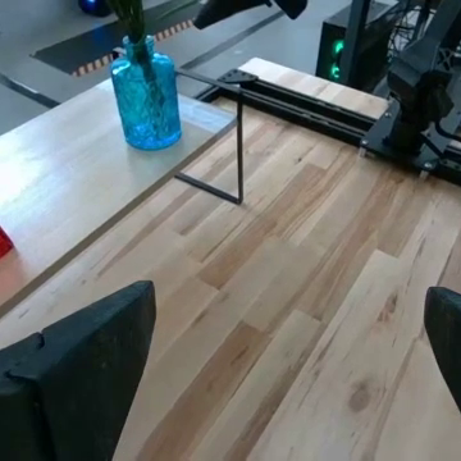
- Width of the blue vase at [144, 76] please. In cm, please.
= 6.1
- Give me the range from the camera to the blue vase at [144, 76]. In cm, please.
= 40.8
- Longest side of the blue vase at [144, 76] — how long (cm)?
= 10.7
